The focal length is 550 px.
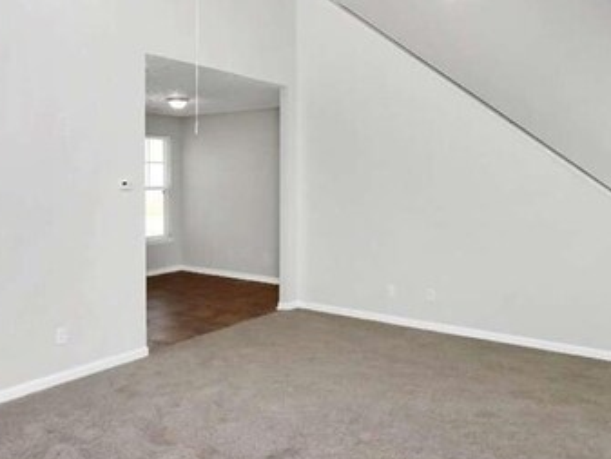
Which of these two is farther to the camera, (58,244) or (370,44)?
(370,44)

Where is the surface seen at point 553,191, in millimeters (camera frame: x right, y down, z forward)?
(2111, -339, 4850)

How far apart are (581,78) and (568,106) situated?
29 cm

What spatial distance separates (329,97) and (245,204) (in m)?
2.72

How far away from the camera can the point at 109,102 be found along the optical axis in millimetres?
3987

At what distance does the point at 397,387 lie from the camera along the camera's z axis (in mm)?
3950

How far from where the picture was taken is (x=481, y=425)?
338cm

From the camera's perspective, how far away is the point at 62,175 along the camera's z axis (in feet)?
12.1

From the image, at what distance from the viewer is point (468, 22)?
21.0 feet

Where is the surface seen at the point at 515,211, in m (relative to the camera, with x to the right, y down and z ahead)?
(1.86, -0.17, 5.04)

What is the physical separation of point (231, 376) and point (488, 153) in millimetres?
3042

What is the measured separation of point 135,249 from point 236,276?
406 cm

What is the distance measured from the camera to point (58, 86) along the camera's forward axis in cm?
363

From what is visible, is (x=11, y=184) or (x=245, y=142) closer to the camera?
(x=11, y=184)

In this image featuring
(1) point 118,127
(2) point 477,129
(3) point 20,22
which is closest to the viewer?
(3) point 20,22

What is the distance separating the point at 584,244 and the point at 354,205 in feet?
7.01

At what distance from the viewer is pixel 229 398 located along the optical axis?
363 centimetres

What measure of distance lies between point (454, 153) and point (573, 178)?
3.38ft

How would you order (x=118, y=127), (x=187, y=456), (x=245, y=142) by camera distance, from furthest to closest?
1. (x=245, y=142)
2. (x=118, y=127)
3. (x=187, y=456)

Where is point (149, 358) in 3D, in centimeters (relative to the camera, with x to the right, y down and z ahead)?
(-127, 103, 438)

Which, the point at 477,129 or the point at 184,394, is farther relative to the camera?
the point at 477,129

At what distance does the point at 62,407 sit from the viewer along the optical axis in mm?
3388

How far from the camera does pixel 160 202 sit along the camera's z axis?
27.8ft
